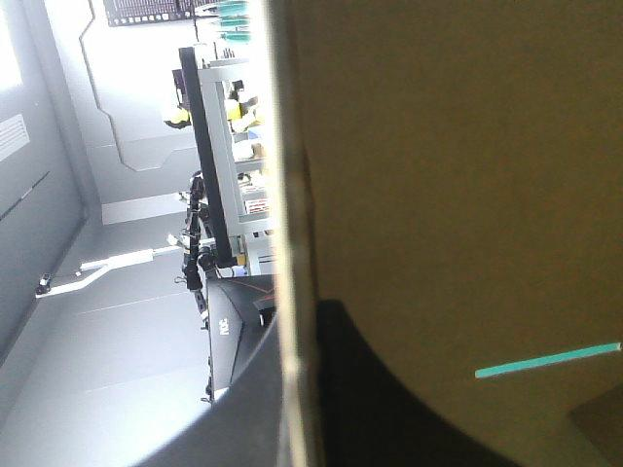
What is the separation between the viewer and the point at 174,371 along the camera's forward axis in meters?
2.865

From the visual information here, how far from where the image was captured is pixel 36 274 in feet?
10.266

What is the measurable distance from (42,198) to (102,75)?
89.7 centimetres

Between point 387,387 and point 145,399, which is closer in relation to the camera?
point 387,387

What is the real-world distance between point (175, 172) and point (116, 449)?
5.987ft

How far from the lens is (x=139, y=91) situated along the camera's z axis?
3.108m

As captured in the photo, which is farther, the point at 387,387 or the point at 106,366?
the point at 106,366

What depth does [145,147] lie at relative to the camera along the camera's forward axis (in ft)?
10.833

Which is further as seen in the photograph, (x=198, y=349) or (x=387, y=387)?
(x=198, y=349)

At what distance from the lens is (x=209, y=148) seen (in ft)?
4.597

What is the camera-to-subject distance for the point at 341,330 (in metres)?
0.098

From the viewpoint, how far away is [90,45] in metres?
2.951

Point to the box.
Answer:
(438, 176)

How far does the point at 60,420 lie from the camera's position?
258.1 centimetres

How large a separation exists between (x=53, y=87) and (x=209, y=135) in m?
2.298

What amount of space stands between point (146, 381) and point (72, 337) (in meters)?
0.651

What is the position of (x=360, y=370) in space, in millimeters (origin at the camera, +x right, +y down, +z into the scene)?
(9, 28, 84)

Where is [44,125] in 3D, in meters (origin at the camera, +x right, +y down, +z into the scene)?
(-1.705, -0.543, 3.150)
